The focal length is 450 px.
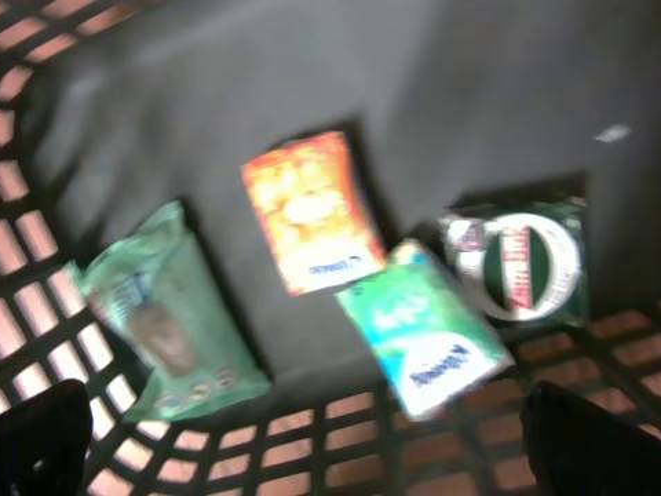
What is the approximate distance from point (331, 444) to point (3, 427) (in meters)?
0.18

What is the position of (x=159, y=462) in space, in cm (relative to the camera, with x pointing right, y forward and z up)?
(-9.6, 24.2, -12.0)

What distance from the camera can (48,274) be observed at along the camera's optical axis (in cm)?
23.4

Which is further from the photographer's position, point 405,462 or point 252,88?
point 252,88

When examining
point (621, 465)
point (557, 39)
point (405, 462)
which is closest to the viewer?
point (621, 465)

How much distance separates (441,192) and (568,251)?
2.67 inches

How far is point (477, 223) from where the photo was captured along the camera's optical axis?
22.6 cm

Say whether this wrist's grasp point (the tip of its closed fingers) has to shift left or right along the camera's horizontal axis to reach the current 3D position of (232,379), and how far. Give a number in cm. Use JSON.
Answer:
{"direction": "left", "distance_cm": 4.9}

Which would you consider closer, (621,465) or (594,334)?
(621,465)

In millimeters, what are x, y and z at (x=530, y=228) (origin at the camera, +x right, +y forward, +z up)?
(98, 225, 10)

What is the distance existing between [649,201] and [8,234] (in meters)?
0.33

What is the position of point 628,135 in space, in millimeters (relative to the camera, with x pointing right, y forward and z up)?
(151, 236, 57)

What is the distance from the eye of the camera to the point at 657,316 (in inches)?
9.11

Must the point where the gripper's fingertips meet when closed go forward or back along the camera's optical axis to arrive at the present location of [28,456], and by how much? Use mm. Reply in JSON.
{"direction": "back", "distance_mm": 20}

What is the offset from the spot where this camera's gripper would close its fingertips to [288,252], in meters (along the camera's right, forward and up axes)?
(-0.015, 0.133, 0.031)

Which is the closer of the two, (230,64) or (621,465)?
(621,465)

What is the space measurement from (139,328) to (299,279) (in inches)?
3.54

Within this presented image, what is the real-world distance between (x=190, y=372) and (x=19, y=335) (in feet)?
0.28

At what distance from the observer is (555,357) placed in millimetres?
230

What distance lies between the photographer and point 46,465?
3.18 inches

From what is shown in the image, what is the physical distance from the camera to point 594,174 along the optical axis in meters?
0.24

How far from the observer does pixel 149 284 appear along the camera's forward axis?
0.23 metres

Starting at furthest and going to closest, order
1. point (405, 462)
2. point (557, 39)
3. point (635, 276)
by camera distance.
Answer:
point (635, 276)
point (557, 39)
point (405, 462)

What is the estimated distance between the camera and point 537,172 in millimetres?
241

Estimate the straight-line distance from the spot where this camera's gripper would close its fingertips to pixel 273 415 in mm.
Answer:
187

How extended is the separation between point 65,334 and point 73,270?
0.04 meters

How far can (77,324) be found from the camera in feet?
0.80
